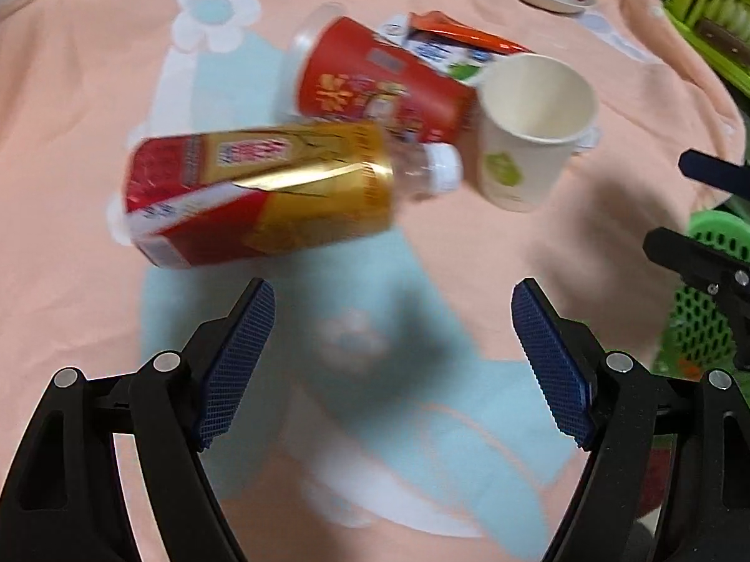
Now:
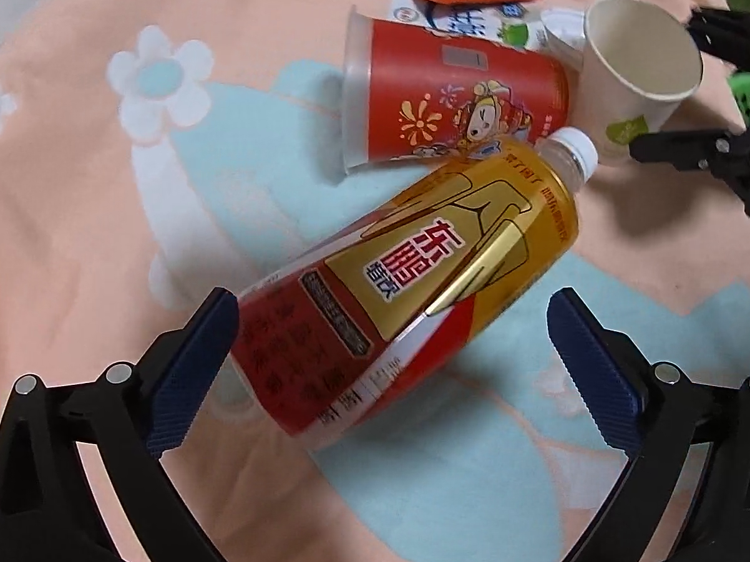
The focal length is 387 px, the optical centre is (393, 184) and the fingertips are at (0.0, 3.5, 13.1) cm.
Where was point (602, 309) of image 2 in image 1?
[408, 302]
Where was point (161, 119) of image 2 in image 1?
[200, 39]
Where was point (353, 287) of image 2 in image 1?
[208, 151]
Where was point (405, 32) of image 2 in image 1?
[354, 29]
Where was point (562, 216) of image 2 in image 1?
[376, 184]
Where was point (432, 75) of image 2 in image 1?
[353, 63]
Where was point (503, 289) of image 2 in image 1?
[302, 208]
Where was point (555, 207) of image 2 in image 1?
[370, 173]
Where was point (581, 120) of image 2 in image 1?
[469, 145]
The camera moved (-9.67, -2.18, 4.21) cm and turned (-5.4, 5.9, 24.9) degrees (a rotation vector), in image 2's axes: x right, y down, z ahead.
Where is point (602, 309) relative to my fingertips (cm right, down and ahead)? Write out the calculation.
Match in image 1: (408, 302)
Lens distortion: too large to triangulate
Depth by eye: about 16.9 cm
Right of the camera: about 10.7 cm
Down from the camera: about 6.4 cm
From the fingertips = (right, down, depth) - fingertips = (10.7, 6.4, 16.9) - (0.0, 3.5, 13.1) = (10.7, 2.9, 3.8) cm
Would the fingertips close on that exact spot? no
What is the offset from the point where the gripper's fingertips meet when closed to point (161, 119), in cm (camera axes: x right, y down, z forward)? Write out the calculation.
Match in image 1: (200, 39)
Lens distortion: too large to triangulate
Depth by eye: about 25.7 cm
Right of the camera: about -17.9 cm
Down from the camera: about -5.0 cm
From the fingertips = (right, down, depth) - fingertips = (-17.9, -5.0, 25.7) - (0.0, 3.5, 13.1) = (-17.9, -8.5, 12.6) cm
Would the fingertips close on that exact spot? no
